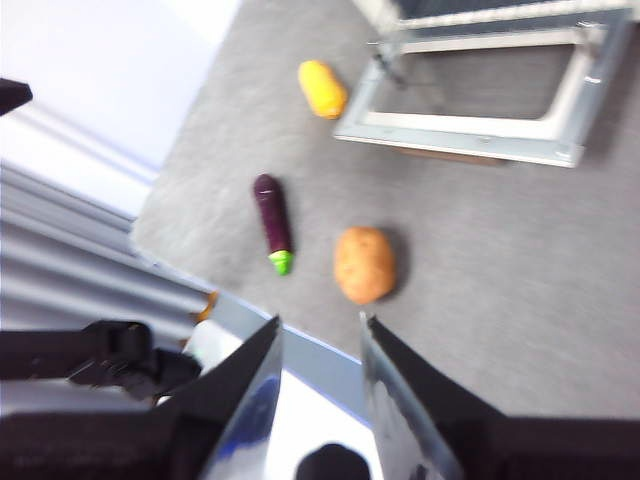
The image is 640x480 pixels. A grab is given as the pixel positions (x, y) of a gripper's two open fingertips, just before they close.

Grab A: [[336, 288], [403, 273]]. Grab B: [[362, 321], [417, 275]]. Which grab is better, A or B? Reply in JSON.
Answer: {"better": "A", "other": "slips"}

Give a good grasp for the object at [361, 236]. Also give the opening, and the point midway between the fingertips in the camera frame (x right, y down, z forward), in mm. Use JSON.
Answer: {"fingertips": [[349, 303], [395, 236]], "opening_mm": 90, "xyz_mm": [49, 35, 497]}

